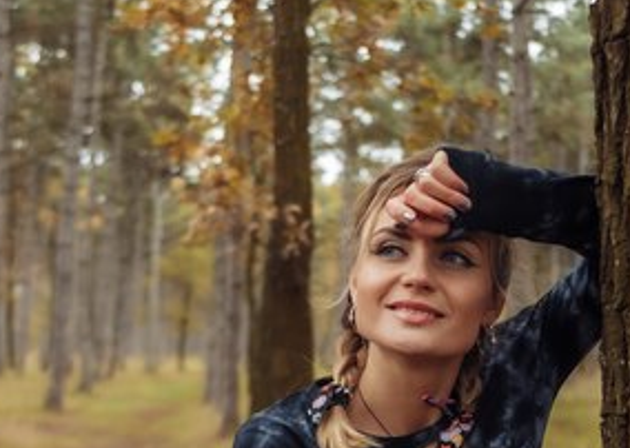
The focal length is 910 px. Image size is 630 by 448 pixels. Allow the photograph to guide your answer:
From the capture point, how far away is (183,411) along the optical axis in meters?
25.1

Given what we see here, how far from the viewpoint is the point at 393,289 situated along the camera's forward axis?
6.71ft

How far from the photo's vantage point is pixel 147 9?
874 centimetres

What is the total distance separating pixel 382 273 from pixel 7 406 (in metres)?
21.7

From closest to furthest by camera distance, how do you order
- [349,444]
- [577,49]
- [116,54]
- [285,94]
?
[349,444], [285,94], [577,49], [116,54]

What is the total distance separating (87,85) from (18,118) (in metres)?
8.08

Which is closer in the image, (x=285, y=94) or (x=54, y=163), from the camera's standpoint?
(x=285, y=94)

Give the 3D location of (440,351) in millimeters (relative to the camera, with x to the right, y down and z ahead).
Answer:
(282, 287, 2014)

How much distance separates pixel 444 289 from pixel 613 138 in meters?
0.49

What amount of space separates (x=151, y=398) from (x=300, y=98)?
23934mm

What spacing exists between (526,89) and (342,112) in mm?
2698

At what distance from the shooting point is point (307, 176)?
25.5 feet

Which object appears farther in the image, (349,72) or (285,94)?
(349,72)

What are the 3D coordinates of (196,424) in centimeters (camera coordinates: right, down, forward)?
(-267, 452, 2015)

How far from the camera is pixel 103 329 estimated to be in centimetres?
3477

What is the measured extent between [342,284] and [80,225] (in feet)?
83.1

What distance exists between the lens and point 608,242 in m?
2.00

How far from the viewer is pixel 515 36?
13.0m

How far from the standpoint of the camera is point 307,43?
25.4 ft

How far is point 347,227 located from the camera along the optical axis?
2454mm

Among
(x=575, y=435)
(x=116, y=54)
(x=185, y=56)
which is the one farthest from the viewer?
(x=116, y=54)

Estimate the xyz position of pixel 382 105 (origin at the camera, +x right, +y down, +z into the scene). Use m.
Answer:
(1.51, -2.59, 20.46)

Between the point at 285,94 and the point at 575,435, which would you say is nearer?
the point at 285,94
